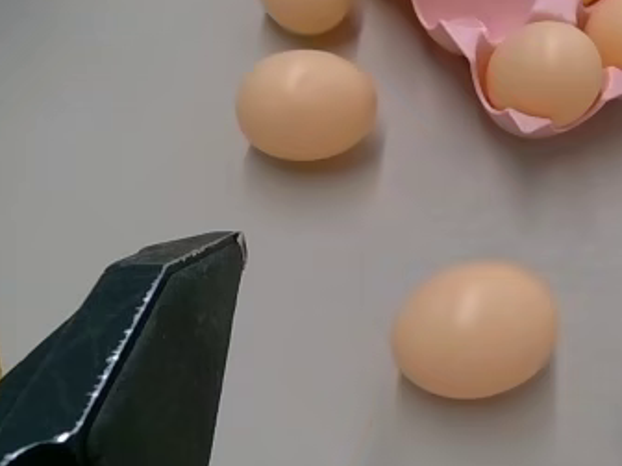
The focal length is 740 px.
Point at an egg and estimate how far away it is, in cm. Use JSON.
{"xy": [474, 331], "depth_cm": 18.8}
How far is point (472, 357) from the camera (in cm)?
18.8
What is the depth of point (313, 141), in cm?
24.0
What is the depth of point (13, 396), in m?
0.059
